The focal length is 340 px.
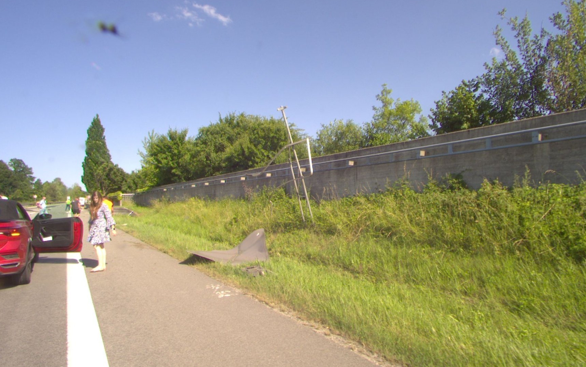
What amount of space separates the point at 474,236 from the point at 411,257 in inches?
47.4

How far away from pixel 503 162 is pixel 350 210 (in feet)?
12.7

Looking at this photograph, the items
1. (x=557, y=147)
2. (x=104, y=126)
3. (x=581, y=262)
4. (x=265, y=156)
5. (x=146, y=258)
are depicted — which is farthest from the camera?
(x=104, y=126)

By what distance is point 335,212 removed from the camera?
32.0 ft

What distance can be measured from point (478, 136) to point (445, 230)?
2363mm

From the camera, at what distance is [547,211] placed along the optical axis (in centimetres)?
575

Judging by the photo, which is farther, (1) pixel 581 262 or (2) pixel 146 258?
(2) pixel 146 258

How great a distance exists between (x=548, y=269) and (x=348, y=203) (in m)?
5.41

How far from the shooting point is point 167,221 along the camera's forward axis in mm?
20439

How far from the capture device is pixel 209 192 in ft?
68.6

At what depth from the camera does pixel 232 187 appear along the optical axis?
18156 mm

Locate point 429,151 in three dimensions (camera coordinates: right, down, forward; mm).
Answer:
(3428, -774, 8527)

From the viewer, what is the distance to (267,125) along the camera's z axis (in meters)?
18.4

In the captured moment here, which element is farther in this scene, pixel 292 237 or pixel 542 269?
pixel 292 237

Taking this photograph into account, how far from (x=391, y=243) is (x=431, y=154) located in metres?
2.55

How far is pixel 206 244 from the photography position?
37.1 feet

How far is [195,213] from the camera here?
1836 cm

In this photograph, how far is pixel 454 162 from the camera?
7.96 meters

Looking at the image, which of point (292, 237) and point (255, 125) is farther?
point (255, 125)

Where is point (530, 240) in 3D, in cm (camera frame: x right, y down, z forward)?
(387, 89, 550)

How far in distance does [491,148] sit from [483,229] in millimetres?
1807

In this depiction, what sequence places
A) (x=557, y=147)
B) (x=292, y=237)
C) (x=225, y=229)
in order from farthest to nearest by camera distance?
(x=225, y=229), (x=292, y=237), (x=557, y=147)

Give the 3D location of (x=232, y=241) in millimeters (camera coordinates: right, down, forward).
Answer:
(-2153, 1957, 11831)
